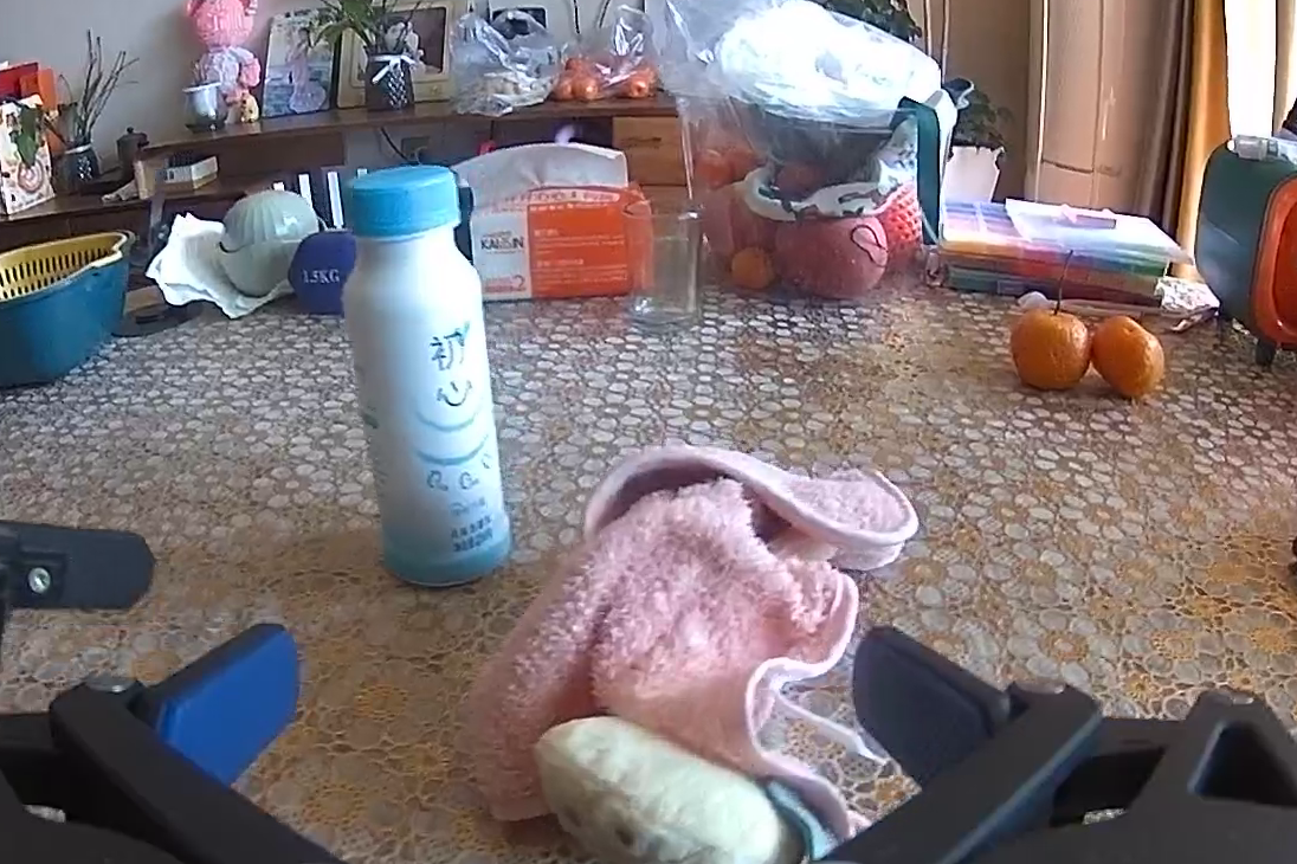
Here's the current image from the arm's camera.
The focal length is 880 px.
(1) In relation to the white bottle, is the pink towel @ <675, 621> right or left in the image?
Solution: right
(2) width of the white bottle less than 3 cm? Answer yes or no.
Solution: No
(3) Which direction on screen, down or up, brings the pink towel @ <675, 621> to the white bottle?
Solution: up
